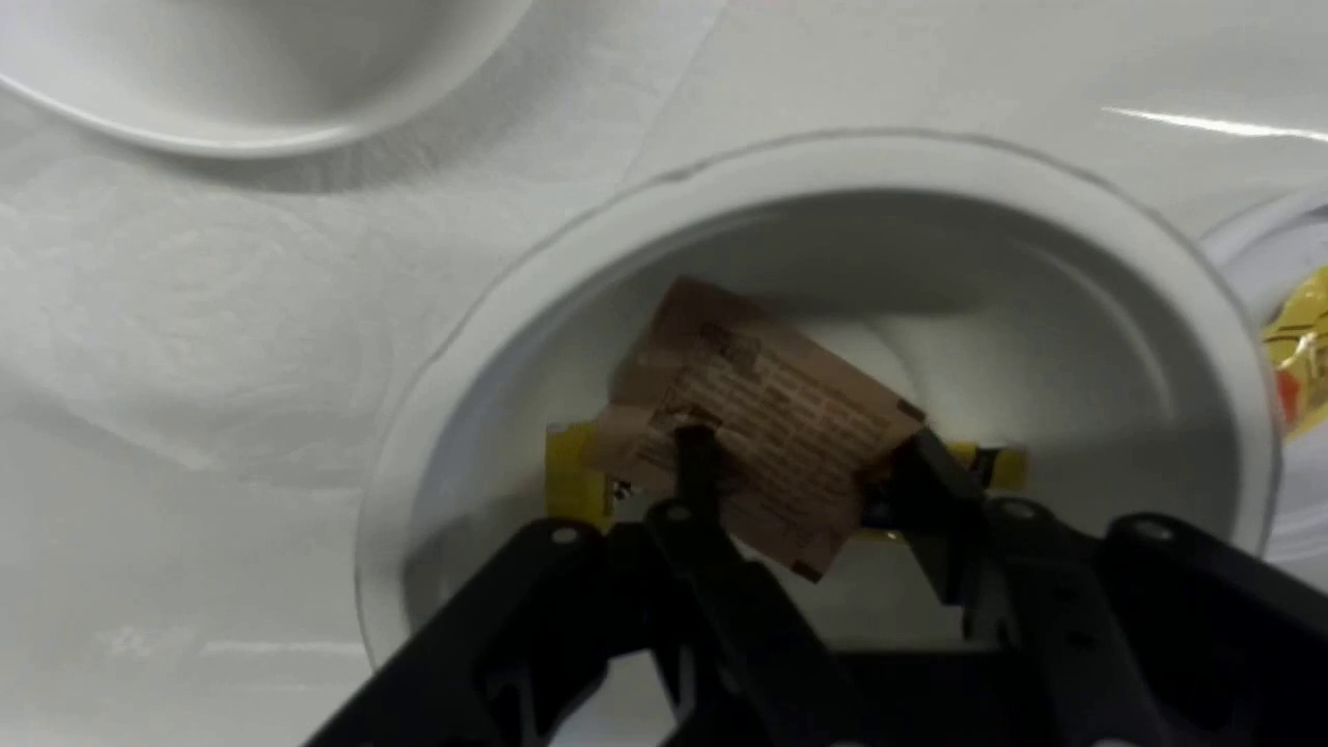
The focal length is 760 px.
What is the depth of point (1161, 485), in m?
0.146
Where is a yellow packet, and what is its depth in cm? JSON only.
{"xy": [1298, 330], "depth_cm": 16.6}
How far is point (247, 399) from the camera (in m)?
0.156
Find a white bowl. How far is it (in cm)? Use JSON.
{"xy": [242, 79], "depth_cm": 12.7}
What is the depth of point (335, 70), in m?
0.128
